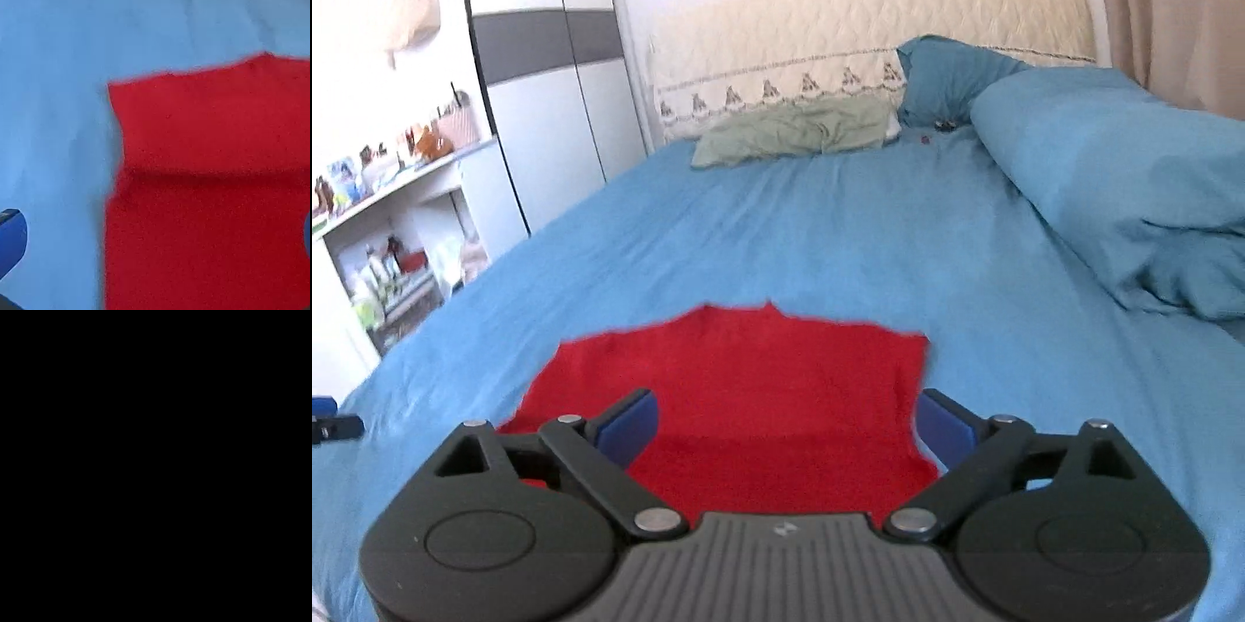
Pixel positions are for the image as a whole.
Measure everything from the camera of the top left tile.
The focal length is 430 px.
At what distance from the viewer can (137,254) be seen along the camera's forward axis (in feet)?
1.062

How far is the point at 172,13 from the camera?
639 mm

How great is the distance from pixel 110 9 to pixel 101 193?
37.3cm

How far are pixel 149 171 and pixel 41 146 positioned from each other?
4.37 inches

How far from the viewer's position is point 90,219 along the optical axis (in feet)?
1.137

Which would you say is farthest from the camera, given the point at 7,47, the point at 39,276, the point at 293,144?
the point at 7,47

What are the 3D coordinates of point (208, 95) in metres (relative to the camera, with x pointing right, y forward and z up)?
(0.060, 0.474, 0.065)

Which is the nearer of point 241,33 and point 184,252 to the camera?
point 184,252

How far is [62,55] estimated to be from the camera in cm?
53.4

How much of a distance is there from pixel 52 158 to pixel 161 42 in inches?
10.11

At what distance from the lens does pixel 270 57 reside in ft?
1.777

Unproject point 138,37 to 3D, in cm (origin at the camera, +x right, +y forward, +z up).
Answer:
(-2.3, 57.6, 16.0)

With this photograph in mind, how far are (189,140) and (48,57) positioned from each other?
0.232 metres

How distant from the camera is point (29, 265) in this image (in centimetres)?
31.1

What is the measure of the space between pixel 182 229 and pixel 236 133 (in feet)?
0.425

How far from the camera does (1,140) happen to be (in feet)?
1.348

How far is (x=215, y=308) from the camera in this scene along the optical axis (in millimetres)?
292

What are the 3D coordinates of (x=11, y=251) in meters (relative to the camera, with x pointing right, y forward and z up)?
(-0.043, 0.124, -0.030)

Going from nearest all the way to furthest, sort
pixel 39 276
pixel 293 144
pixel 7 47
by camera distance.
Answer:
pixel 39 276 → pixel 293 144 → pixel 7 47

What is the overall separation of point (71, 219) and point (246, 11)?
47.4cm

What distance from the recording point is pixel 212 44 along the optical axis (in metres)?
0.568

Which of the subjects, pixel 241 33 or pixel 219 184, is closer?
pixel 219 184

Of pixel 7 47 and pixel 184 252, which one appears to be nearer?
pixel 184 252
